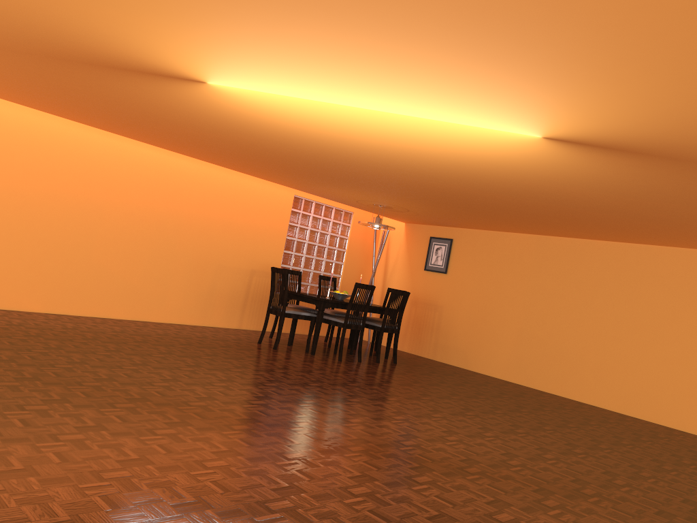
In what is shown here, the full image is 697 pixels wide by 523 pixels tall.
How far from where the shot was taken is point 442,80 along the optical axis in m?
2.51

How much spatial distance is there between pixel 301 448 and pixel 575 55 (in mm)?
2044

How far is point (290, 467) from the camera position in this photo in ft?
8.43

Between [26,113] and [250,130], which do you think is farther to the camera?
[26,113]

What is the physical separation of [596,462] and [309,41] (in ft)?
9.91

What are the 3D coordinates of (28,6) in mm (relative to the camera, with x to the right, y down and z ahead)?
(-1350, -1074, 2544)

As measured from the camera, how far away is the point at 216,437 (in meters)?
2.79

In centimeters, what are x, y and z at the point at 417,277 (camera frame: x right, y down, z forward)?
(92, 21, 805)

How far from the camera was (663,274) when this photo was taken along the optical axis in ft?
19.5

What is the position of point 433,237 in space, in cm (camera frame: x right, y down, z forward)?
(112, -32, 794)

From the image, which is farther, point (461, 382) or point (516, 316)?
point (516, 316)

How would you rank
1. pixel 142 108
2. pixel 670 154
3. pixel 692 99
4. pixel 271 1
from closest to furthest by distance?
pixel 271 1
pixel 692 99
pixel 670 154
pixel 142 108

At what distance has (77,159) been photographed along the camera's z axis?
5.61 metres

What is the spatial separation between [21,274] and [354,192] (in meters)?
3.22

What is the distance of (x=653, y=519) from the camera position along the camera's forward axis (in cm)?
279

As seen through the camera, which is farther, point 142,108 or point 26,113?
point 26,113

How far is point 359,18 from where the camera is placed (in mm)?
2052

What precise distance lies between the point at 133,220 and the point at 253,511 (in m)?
4.57

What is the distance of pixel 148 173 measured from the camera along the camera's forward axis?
6.10 meters

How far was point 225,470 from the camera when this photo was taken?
2.38 meters

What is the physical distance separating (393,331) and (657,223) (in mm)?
2861

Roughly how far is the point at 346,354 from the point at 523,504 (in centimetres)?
406

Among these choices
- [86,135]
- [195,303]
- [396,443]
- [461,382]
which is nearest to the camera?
[396,443]
